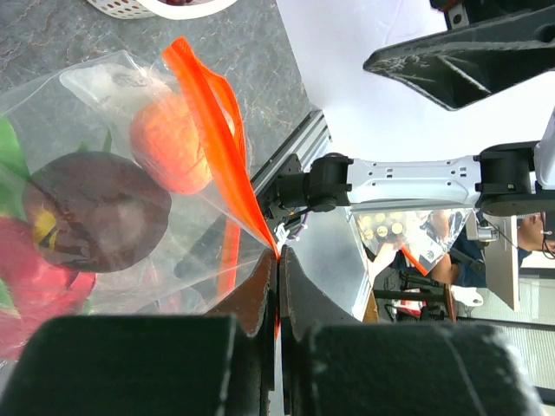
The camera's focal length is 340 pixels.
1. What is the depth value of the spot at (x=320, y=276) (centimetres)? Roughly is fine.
About 79 cm from the camera.
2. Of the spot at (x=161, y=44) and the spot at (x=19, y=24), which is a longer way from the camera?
The spot at (x=161, y=44) is farther.
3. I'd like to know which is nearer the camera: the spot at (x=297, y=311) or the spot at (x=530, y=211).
The spot at (x=297, y=311) is nearer the lens.
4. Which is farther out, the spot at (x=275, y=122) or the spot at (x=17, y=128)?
Probably the spot at (x=275, y=122).
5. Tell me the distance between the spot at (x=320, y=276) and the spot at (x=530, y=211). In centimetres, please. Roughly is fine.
Around 44 cm.
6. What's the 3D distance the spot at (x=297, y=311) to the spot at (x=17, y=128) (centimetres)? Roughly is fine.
Estimated: 31 cm.
